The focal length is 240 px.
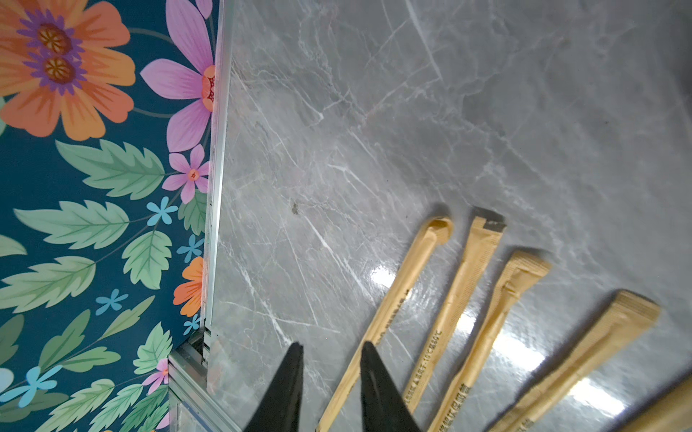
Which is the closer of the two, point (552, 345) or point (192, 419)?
point (552, 345)

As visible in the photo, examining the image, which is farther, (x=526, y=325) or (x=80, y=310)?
(x=80, y=310)

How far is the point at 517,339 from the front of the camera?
5.22 inches

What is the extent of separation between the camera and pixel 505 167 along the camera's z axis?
0.118 m

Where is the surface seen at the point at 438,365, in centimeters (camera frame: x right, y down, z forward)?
(6.8, 9.2, 15.8)

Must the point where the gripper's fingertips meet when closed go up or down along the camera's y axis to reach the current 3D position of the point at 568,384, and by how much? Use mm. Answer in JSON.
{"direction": "down", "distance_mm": 30}

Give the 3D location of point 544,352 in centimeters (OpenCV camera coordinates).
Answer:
(11.1, 6.7, 12.8)

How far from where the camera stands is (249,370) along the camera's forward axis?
0.864 ft

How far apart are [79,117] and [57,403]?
11.01 inches

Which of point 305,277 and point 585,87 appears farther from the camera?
point 305,277

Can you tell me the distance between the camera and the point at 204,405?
1.105 ft

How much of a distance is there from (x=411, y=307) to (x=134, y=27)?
284 mm

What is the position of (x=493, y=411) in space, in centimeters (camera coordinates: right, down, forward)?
(9.8, 11.2, 14.8)

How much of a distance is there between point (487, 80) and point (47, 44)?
0.266 metres

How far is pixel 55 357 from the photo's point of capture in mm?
232

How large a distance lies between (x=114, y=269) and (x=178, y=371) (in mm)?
195

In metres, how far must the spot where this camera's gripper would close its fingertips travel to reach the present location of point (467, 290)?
0.086

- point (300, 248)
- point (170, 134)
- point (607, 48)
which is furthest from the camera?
point (170, 134)

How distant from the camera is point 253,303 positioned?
0.233 metres

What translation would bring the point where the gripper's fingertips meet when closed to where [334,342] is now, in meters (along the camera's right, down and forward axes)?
(0.000, 0.045, 0.101)

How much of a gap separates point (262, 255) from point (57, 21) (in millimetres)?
199

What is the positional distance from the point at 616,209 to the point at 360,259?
125mm

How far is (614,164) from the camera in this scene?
0.328 ft

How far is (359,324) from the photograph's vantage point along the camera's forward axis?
0.180 metres

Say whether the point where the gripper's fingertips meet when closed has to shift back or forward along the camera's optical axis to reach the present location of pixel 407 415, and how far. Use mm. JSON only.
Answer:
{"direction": "back", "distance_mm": 34}

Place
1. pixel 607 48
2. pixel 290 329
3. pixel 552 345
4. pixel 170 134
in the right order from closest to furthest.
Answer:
1. pixel 607 48
2. pixel 552 345
3. pixel 290 329
4. pixel 170 134

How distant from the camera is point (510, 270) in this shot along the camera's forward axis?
124mm
